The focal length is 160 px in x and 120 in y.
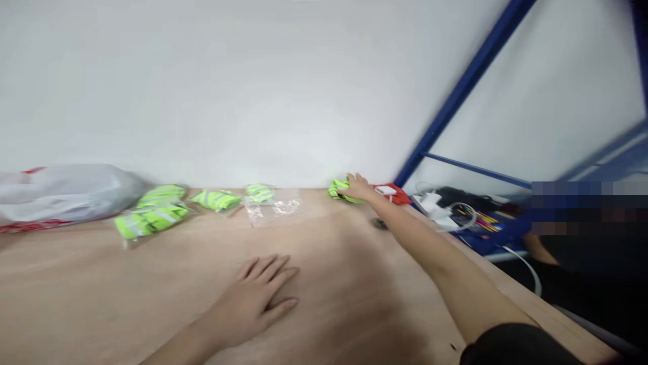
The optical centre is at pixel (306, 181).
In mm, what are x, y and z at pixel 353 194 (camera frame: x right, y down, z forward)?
(140, 52, 466)

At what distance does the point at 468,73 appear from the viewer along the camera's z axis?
46.3 cm

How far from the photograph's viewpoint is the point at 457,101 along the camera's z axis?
50.3 cm

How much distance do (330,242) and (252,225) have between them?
22.1 centimetres

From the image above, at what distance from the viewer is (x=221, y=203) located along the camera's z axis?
0.466 metres

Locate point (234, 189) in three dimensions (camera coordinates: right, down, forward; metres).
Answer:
(-0.267, 0.043, 0.582)

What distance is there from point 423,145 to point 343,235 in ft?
1.778

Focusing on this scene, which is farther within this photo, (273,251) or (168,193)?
(168,193)

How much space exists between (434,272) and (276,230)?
334 mm

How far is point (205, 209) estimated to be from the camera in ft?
1.548

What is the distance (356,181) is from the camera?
0.503 metres

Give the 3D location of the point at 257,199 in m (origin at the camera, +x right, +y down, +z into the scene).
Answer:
(-0.153, 0.076, 0.493)

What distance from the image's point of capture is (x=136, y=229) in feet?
1.143

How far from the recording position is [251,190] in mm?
545

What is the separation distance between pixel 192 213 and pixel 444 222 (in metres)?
0.820

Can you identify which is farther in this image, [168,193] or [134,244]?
[168,193]

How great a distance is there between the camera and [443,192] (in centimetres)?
78.0

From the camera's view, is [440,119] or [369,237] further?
[440,119]

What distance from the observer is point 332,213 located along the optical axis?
1.698 ft

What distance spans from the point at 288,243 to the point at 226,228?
0.174 metres

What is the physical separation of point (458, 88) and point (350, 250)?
71.2 centimetres
